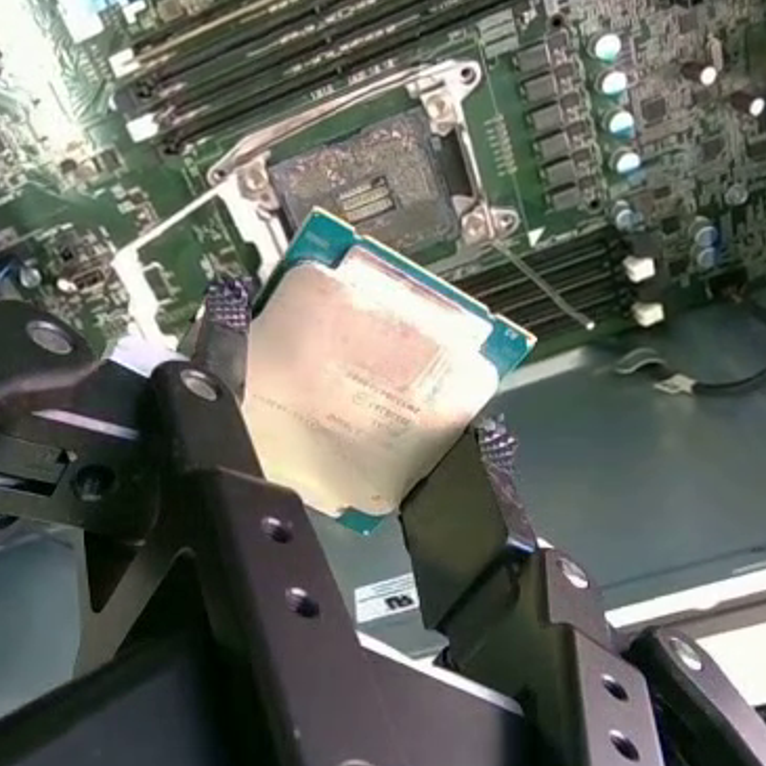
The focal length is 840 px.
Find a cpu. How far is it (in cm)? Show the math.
Position in the image: (387, 345)
Endpoints: (254, 318), (455, 440)
Apparent span = sqrt((455 - 254)^2 + (440 - 318)^2) = 235 px
True span ≈ 4.1 cm
Depth = focal length * true span / apparent span = 840 * 4.1 / 235 = 14.7 cm
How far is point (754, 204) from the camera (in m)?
0.308
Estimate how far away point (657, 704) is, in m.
0.108
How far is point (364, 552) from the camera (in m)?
0.299
